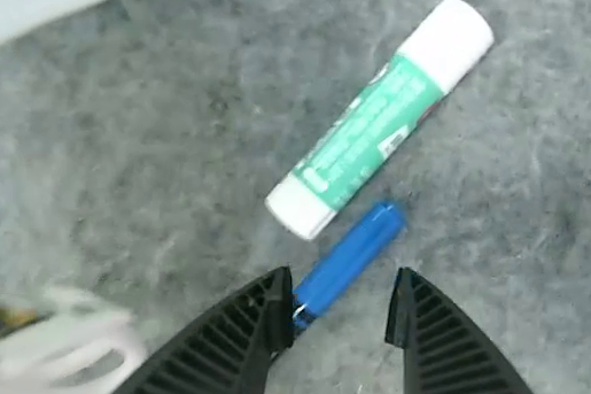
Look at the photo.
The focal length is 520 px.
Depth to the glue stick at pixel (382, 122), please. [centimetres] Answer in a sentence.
From the viewpoint of this photo, the glue stick at pixel (382, 122) is 14.7 centimetres away.
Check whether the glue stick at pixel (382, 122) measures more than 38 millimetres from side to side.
no
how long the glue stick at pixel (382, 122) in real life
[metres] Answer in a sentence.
Measured along its longest side, the glue stick at pixel (382, 122) is about 0.083 metres.
